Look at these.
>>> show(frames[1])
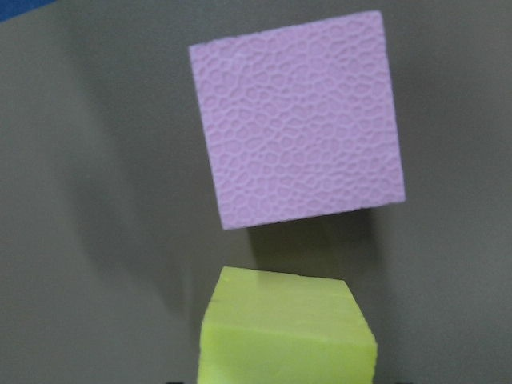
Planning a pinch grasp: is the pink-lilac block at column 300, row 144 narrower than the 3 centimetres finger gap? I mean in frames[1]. no
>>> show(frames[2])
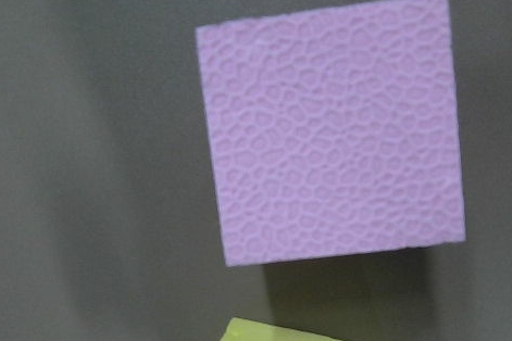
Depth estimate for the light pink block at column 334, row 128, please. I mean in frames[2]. 12.4 centimetres
